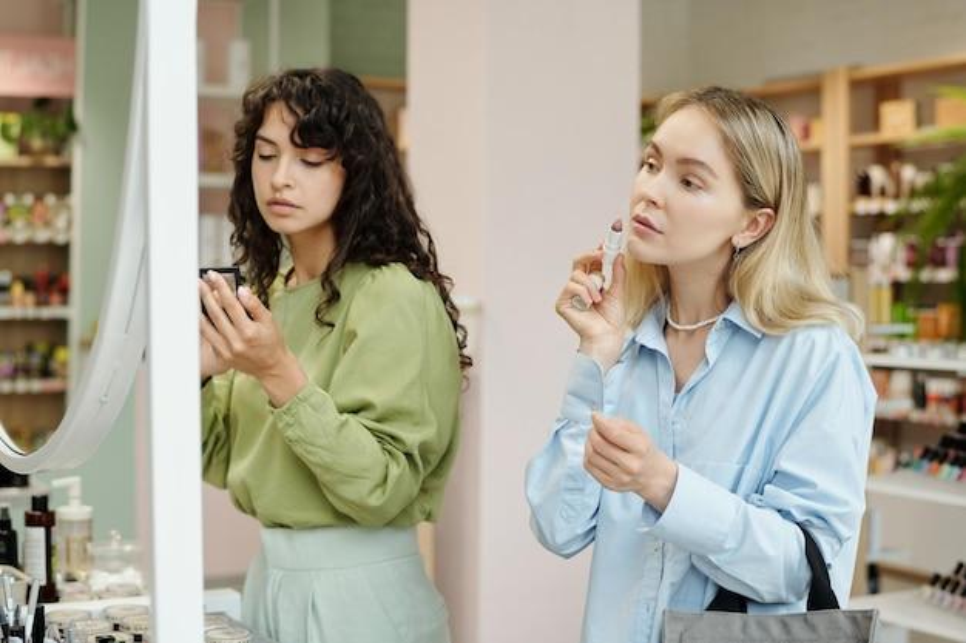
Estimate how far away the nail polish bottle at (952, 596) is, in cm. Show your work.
Edges: (960, 581), (960, 609)
Physical size ≈ 9.6 cm
Apparent size = 609 − 581 = 28 px
Focal length ≈ 1480 px
Distance = focal length × physical size / apparent size = 1480 × 9.6 / 28 = 507.4 cm
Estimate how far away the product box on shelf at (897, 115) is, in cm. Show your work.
Edges: (878, 117), (916, 117)
Physical size ≈ 22.2 cm
Apparent size = 916 − 878 = 38 px
Distance = focal length × physical size / apparent size = 1480 × 22.2 / 38 = 864.6 cm
